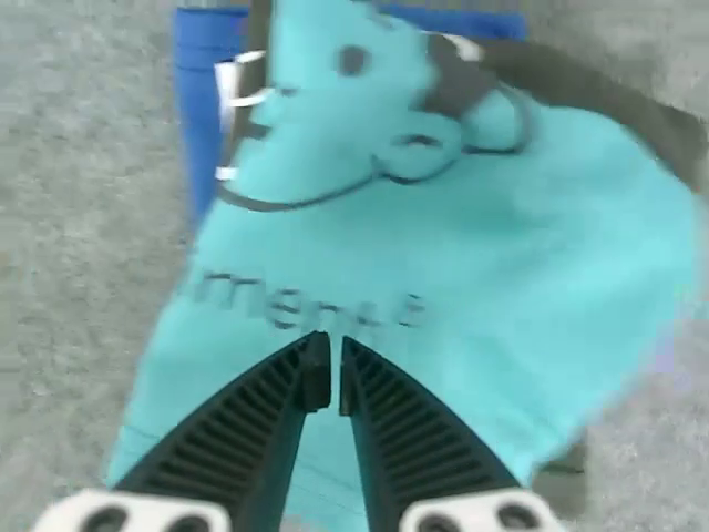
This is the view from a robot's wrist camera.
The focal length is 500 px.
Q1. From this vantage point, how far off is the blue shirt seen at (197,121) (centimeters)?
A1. 17.8cm

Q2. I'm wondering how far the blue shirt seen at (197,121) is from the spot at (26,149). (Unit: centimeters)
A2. 7.5cm

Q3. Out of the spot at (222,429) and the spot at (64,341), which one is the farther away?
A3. the spot at (64,341)

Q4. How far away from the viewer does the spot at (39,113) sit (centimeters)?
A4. 19.4cm

